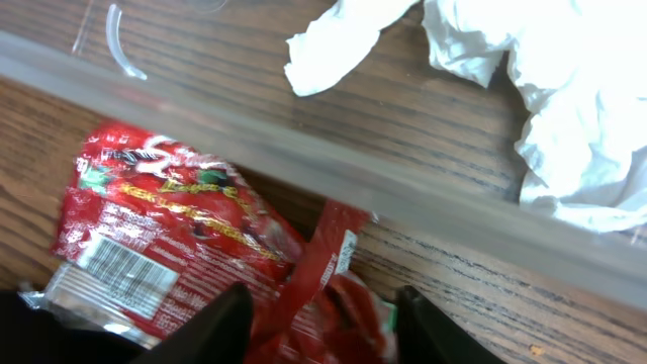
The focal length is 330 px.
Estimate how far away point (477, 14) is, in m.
0.095
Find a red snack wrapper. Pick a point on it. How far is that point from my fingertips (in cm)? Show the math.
Where the fingertips would meet: pixel (321, 298), depth ≈ 9.5 cm
Red snack wrapper: pixel (172, 233), depth ≈ 11.3 cm
Ahead = object depth - fingertip depth = 11.3 - 9.5 = 1.8 cm
Right of the fingertips ≈ -5.2 cm
Down from the fingertips ≈ -1.6 cm
Distance = √(ahead² + right² + down²) = √(1.8² + (-5.2)² + (-1.6)²) = 5.7 cm
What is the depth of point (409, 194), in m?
0.124
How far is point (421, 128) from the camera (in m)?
0.125
